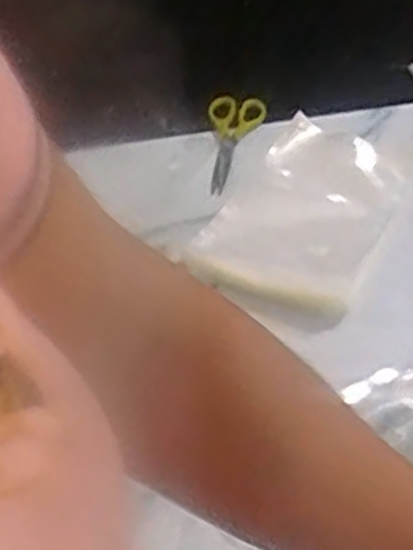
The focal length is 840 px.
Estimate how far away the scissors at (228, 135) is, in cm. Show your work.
Edges: (263, 101), (210, 192)
Actual size parallel to the image plane ≈ 11.7 cm
Apparent size = sqrt((263 - 210)^2 + (192 - 101)^2) = 105 px
Distance from the camera = focal length * actual size / apparent size = 840 * 11.7 / 105 = 93.6 cm
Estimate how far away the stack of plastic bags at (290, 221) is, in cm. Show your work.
Edges: (359, 135), (273, 312)
Actual size parallel to the image plane ≈ 19.5 cm
Apparent size = sqrt((359 - 273)^2 + (312 - 135)^2) = 197 px
Distance from the camera = focal length * actual size / apparent size = 840 * 19.5 / 197 = 83.1 cm
